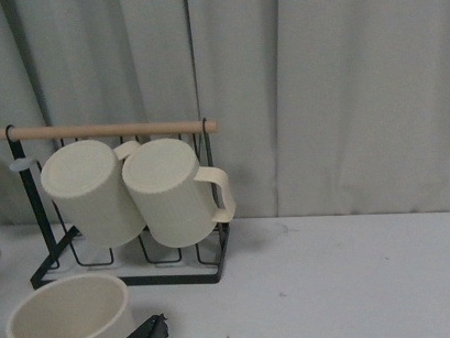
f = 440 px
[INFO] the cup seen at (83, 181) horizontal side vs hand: Left
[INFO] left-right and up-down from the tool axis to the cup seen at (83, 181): Left: 21.4 cm; down: 11.2 cm
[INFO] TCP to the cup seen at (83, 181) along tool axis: 31.1 cm
